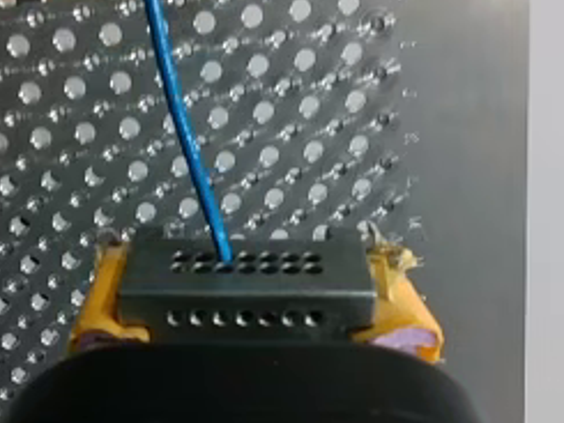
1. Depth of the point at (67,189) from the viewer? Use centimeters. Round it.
roughly 31 cm
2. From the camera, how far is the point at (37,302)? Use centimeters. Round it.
roughly 33 cm
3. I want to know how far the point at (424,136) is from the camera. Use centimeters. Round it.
roughly 31 cm
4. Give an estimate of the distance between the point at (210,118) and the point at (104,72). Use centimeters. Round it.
roughly 5 cm
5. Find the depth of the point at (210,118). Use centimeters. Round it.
roughly 30 cm
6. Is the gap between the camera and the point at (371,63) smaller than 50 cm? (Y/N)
Y
